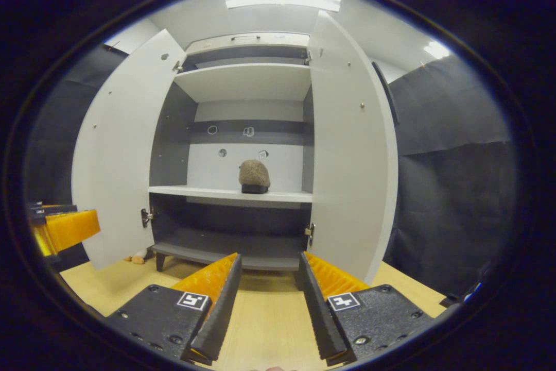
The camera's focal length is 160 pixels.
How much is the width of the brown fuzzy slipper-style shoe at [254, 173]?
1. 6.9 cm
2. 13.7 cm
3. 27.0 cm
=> 1.
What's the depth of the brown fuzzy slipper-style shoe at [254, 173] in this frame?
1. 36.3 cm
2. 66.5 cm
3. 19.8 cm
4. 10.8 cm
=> 1.
